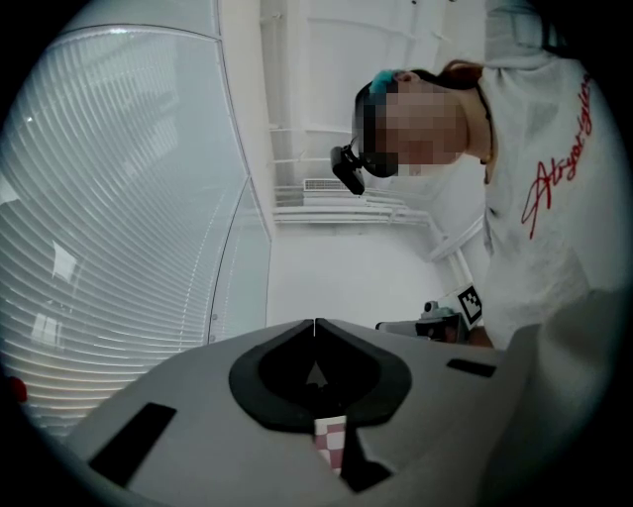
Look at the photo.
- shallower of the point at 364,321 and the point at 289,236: point at 364,321
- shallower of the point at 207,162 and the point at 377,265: point at 207,162
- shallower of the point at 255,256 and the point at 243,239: point at 243,239
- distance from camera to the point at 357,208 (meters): 2.2
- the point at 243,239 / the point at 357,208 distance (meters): 1.8
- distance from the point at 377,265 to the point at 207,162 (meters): 2.4
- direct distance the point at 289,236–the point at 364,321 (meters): 1.8
